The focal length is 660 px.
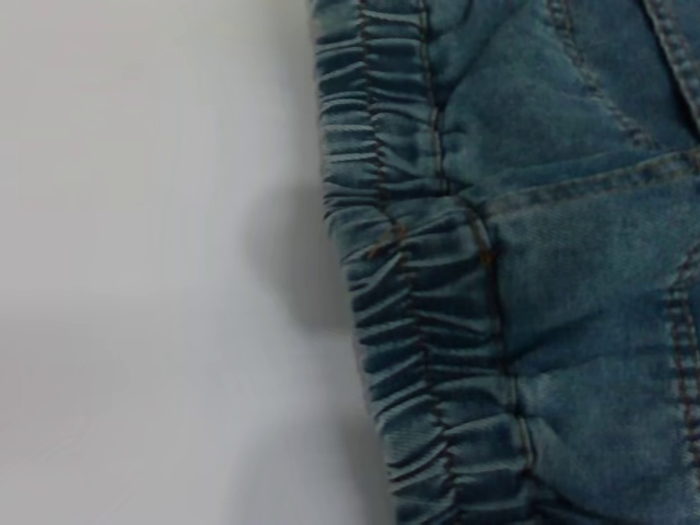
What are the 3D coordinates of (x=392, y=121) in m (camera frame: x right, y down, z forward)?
(0.023, -0.067, 0.312)

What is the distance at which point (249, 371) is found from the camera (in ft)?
0.925

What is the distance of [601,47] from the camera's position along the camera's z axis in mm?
319

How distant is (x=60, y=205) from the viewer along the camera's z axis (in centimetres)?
30.4

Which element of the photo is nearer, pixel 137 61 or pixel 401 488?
pixel 401 488

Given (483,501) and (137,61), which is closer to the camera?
(483,501)

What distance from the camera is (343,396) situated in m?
0.280

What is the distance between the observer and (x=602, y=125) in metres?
0.294

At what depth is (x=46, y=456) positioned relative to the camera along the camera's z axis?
26.7 cm

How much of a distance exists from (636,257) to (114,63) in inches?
10.04

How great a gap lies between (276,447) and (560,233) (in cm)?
14.3

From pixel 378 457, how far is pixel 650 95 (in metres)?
0.204

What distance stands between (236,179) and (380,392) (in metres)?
0.121

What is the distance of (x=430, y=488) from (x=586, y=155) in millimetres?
152

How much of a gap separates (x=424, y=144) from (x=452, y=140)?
13mm

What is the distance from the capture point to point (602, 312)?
260 mm

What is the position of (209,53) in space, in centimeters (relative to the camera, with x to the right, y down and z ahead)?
(-6.6, -10.6, 33.4)

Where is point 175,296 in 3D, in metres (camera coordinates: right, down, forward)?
(-0.073, 0.014, 0.292)

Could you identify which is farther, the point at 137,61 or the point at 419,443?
the point at 137,61

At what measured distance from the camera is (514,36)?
12.53 inches

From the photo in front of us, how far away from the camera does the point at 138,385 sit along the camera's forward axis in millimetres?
279
